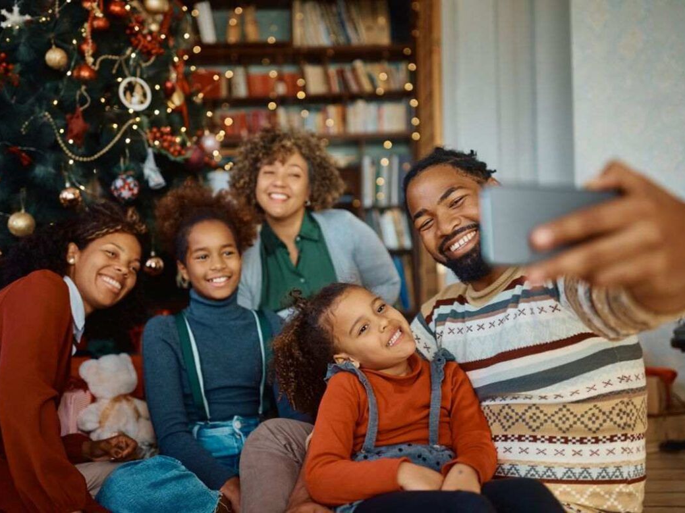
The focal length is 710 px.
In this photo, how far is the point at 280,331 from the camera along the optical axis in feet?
6.11

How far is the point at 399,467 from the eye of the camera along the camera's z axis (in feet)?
4.20

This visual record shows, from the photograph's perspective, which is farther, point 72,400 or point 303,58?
point 303,58

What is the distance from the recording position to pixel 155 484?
5.57 feet

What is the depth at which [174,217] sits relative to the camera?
247 centimetres

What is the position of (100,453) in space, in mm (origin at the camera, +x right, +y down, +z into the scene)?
(-659, 537, 1927)

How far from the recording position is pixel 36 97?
2732 millimetres

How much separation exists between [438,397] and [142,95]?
2.01 m

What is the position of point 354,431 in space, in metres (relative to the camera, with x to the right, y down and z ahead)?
(0.02, 0.36, 1.46)

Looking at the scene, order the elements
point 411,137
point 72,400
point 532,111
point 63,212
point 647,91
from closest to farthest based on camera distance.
point 72,400
point 63,212
point 647,91
point 532,111
point 411,137

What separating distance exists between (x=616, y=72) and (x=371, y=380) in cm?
248

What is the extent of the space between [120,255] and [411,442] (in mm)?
1166

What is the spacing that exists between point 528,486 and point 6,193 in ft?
7.38

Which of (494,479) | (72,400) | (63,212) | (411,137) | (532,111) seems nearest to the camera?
(494,479)

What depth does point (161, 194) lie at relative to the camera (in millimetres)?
2993

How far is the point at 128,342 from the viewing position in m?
2.60

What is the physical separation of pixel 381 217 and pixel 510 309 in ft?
12.3

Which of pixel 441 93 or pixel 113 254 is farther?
pixel 441 93

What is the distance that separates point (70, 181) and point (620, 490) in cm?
224

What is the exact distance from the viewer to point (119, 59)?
2.90 metres

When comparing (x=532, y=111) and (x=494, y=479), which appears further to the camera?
(x=532, y=111)

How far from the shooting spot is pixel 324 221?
293 cm

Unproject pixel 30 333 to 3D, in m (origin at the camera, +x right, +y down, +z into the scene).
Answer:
(-0.74, 0.18, 1.68)
